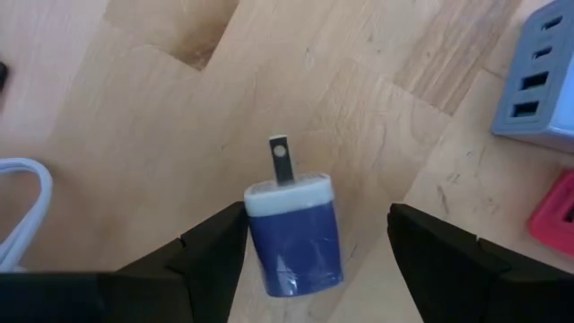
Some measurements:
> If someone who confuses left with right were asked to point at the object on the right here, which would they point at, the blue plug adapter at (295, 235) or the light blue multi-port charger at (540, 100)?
the blue plug adapter
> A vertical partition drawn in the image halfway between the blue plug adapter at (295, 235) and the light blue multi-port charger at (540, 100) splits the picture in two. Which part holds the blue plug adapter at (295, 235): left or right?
left
